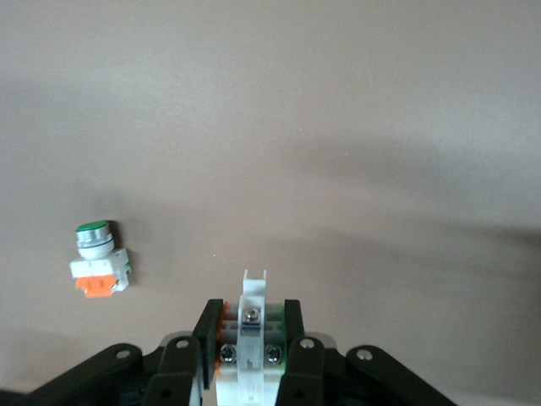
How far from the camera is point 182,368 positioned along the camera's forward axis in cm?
10.0

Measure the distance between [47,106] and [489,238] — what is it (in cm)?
39.6

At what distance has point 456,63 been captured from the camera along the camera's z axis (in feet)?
0.830

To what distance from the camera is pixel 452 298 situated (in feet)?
0.982

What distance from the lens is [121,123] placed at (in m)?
0.276

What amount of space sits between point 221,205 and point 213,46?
0.129 meters

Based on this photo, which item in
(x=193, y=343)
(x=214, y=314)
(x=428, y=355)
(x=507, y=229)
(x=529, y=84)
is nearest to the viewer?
(x=193, y=343)

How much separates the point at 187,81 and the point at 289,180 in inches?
4.59

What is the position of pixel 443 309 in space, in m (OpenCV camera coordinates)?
(0.158, 0.096, 0.303)

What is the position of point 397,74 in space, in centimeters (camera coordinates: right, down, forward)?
(9.8, -10.5, 25.7)

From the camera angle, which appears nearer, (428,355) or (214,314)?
(214,314)

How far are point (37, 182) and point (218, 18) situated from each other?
0.214 meters

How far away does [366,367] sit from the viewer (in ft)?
0.338

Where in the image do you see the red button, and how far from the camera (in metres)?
(251,293), 0.147 metres

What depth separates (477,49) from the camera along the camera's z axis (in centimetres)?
25.0

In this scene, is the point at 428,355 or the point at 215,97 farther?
the point at 428,355

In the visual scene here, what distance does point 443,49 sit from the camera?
251 millimetres

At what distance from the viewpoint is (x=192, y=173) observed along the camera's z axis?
11.17 inches
